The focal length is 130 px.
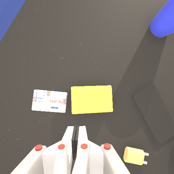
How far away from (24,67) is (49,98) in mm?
103

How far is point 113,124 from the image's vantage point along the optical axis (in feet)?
1.132

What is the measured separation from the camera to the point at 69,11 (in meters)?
0.352

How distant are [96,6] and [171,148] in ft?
1.513

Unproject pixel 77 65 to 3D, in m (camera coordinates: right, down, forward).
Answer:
(-0.025, -0.058, 0.344)

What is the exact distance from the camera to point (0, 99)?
1.032ft

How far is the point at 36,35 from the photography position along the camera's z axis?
1.103 feet

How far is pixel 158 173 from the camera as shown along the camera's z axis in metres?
0.351

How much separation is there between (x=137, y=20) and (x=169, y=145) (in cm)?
37.4

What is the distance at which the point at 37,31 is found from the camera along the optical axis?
0.337 m

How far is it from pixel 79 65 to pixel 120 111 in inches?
6.70

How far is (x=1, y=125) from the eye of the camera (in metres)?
0.311

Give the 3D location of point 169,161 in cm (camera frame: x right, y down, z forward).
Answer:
(23.4, 21.2, 35.7)

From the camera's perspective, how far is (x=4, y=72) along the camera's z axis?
12.60 inches

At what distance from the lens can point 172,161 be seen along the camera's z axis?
35.8cm

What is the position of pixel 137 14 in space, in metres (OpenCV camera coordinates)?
(0.150, -0.218, 0.376)

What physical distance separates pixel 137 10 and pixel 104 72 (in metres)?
0.214
